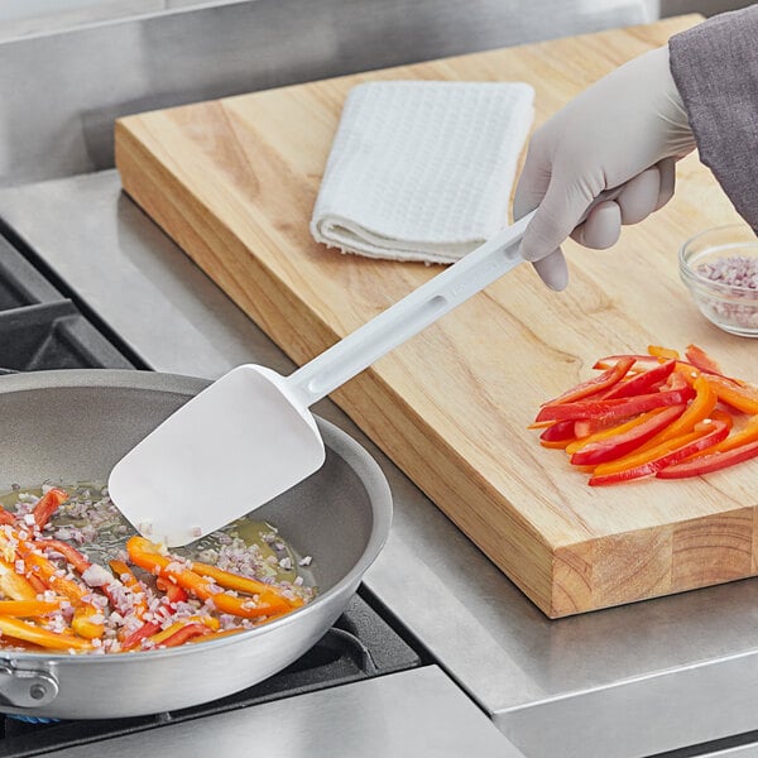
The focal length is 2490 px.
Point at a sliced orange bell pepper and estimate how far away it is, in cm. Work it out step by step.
Location: (201, 583)
Endpoints: (126, 548), (289, 609)
Span in pixels = sqrt((289 - 126)^2 + (609 - 548)^2) = 174 px
Physical span ≈ 8.2 cm
Distance = focal length * physical span / span in pixels = 2490 * 8.2 / 174 = 117.3 cm
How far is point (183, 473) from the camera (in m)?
1.224
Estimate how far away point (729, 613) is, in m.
1.228
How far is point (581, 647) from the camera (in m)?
1.202
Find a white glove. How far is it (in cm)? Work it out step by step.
Location: (601, 161)
Endpoints: (531, 259), (667, 47)
Span in pixels = sqrt((667 - 531)^2 + (259 - 47)^2) = 252 px
Physical span ≈ 12.7 cm
Distance = focal length * physical span / span in pixels = 2490 * 12.7 / 252 = 125.5 cm
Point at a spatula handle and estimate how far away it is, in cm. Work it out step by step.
Location: (409, 315)
Endpoints: (293, 396), (533, 214)
Span in pixels = sqrt((533 - 293)^2 + (396 - 214)^2) = 301 px
Physical span ≈ 14.7 cm
Distance = focal length * physical span / span in pixels = 2490 * 14.7 / 301 = 121.6 cm
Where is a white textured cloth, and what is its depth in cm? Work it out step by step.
Location: (422, 167)
Endpoints: (313, 235), (533, 96)
Span in pixels = sqrt((533 - 313)^2 + (235 - 96)^2) = 260 px
Physical span ≈ 16.2 cm
Distance = focal length * physical span / span in pixels = 2490 * 16.2 / 260 = 155.1 cm
